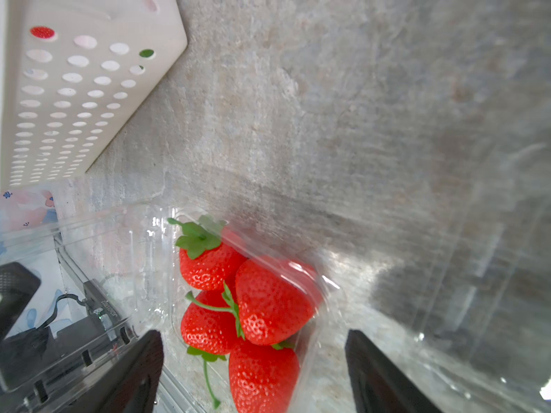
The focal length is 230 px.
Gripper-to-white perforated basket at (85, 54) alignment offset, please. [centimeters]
Move 8.9 centimeters to the left and 10.0 centimeters up.
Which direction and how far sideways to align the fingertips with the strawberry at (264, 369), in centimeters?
For the strawberry at (264, 369): 0.3 centimeters to the right.
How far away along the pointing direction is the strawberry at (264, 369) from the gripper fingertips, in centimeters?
Around 1.1 centimeters forward.
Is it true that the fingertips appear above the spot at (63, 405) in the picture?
Yes.
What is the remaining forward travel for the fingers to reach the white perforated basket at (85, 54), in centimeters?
The white perforated basket at (85, 54) is 7.7 centimeters ahead.
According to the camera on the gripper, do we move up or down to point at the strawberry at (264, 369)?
Looks like down.
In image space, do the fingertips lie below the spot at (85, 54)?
Yes.
